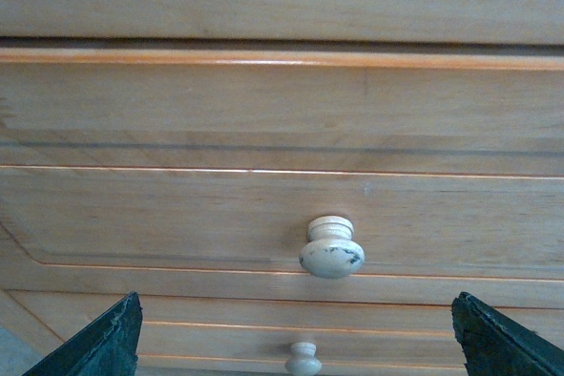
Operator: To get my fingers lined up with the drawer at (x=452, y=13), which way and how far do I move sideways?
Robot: Right 3.8cm.
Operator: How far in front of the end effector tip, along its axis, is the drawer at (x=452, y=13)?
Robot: ~2.6cm.
